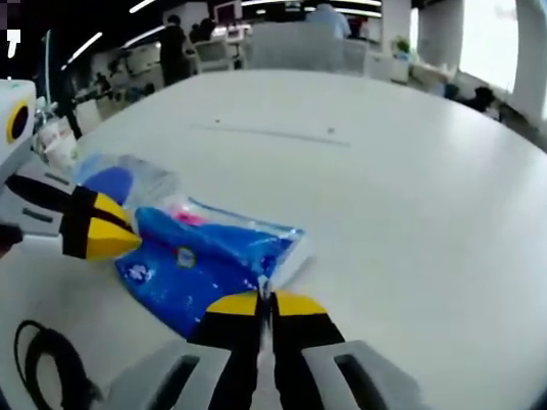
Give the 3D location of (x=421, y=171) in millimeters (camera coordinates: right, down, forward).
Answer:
(195, -41, 232)

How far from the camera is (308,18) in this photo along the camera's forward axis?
1.62 metres

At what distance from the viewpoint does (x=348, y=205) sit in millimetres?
198

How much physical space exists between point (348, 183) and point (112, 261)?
0.823ft

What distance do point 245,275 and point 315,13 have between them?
250.1 centimetres

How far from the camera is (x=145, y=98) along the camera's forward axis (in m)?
0.64

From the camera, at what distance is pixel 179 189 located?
22.8 centimetres

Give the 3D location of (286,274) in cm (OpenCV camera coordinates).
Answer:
(0.9, 4.8, 14.3)

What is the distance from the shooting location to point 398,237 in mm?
167

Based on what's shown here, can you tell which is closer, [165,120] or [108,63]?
[165,120]

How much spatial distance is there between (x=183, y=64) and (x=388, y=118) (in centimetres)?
349.3

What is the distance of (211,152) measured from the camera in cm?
28.2

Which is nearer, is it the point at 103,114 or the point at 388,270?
the point at 388,270

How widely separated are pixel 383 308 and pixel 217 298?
0.11 metres

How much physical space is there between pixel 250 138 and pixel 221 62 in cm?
252.4

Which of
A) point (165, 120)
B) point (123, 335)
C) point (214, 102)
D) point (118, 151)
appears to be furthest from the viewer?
point (214, 102)

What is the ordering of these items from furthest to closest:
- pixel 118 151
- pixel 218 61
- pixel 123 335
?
1. pixel 218 61
2. pixel 118 151
3. pixel 123 335

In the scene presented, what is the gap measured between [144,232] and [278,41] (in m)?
1.14

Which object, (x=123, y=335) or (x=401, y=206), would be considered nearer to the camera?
(x=123, y=335)

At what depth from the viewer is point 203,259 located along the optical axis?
0.14 m

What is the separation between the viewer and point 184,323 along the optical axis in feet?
0.40

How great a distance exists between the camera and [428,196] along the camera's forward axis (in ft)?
0.66

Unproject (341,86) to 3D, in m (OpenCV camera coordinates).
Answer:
(0.200, -0.339, 0.534)
